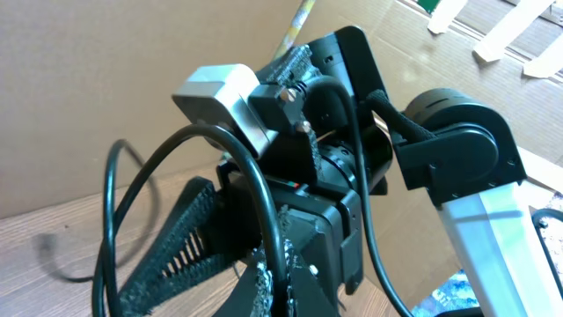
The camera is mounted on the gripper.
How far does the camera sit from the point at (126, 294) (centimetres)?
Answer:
around 13.4 cm
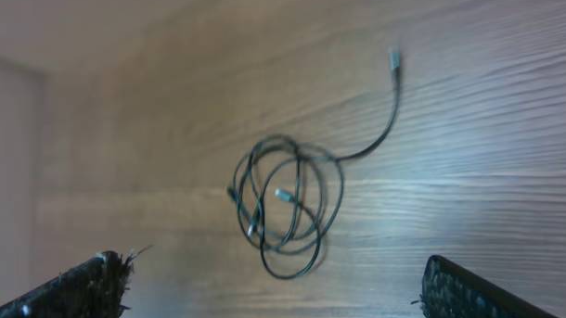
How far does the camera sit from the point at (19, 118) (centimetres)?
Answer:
around 88.3 cm
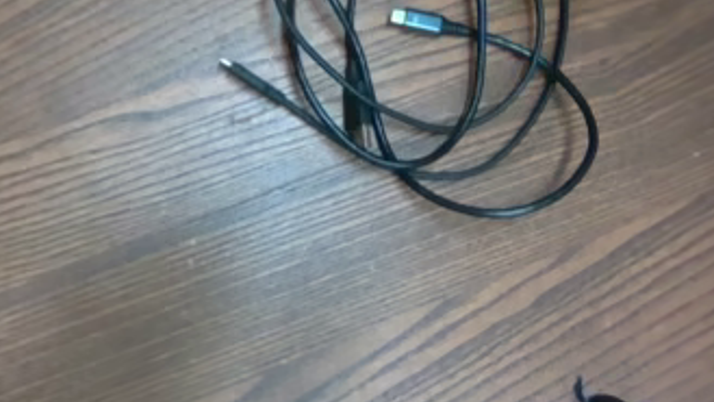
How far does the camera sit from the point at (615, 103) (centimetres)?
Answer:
around 42.4 cm
